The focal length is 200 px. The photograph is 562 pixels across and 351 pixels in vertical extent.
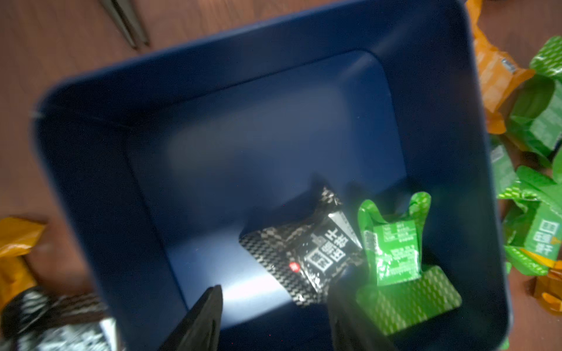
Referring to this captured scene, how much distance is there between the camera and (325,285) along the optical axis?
5.01 inches

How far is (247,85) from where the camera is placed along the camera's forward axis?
0.439 ft

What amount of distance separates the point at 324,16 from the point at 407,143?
4.10 inches

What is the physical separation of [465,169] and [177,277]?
19.1cm

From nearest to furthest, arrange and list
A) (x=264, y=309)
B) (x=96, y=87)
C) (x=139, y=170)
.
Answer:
1. (x=96, y=87)
2. (x=139, y=170)
3. (x=264, y=309)

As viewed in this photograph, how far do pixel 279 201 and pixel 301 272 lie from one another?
47 millimetres

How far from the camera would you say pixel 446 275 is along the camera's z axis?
14.3 centimetres

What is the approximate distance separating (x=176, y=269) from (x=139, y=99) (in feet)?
0.345

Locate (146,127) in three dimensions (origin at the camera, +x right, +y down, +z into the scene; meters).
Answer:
(-0.085, -0.032, 0.128)

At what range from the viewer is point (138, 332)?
9.2 cm

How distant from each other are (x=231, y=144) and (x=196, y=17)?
79mm

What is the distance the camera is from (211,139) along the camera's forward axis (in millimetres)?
134

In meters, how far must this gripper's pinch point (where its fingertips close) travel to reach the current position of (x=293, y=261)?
0.032

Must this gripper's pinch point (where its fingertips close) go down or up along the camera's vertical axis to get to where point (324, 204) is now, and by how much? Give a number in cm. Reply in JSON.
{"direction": "up", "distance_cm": 3.4}

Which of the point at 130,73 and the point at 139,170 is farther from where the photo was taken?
the point at 139,170

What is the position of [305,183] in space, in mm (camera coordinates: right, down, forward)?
(20, 3, 145)

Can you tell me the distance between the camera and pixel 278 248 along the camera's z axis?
12.8 cm

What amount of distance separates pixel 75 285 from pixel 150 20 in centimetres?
17.1

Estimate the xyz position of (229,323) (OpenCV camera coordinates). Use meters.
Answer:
(-0.036, 0.101, 0.147)

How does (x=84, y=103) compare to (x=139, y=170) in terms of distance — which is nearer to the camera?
(x=84, y=103)

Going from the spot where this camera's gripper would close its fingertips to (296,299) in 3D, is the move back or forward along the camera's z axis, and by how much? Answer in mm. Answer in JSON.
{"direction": "forward", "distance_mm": 33}

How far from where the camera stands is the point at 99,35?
121 mm

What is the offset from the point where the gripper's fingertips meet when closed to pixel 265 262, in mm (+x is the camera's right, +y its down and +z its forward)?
(-8, 2, 36)

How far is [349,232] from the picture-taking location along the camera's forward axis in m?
0.134

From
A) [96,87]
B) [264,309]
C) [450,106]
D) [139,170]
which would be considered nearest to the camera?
[96,87]

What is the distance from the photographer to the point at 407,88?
5.11 inches
